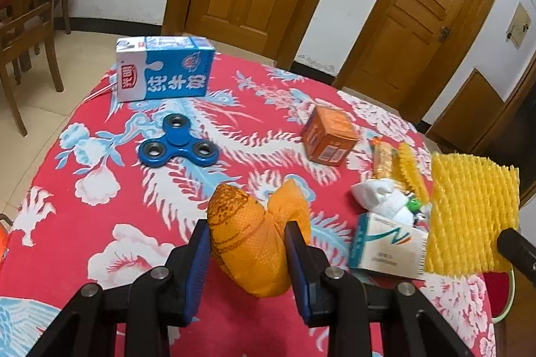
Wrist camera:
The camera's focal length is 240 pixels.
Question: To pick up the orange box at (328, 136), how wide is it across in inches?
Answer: 2.4 inches

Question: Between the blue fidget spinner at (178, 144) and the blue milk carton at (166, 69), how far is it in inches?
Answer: 3.6 inches

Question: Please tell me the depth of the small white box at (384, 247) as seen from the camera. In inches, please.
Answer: 7.0 inches

